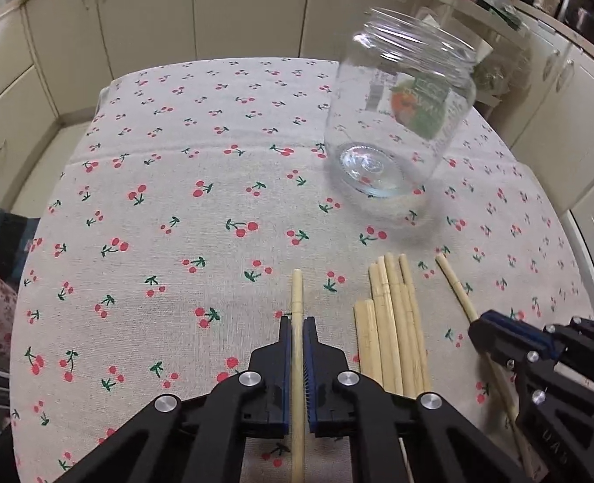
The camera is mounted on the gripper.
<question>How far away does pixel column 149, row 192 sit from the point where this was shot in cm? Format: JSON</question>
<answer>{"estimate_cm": 16.2}</answer>
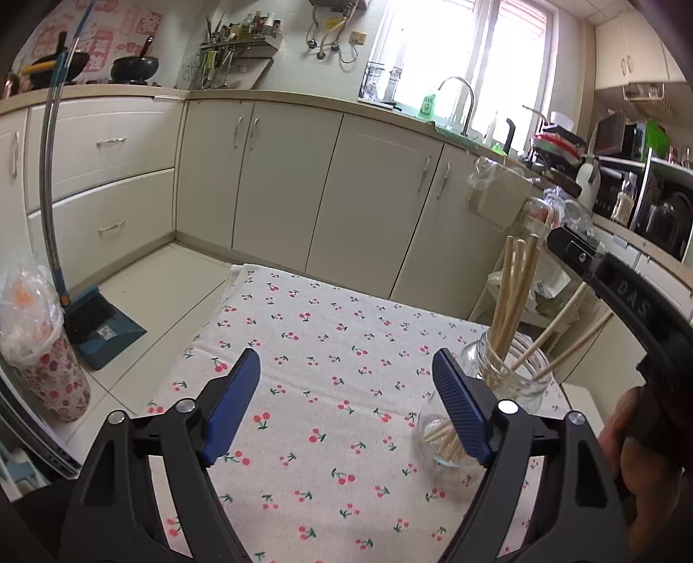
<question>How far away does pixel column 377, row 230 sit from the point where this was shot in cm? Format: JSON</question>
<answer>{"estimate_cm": 99.7}</answer>
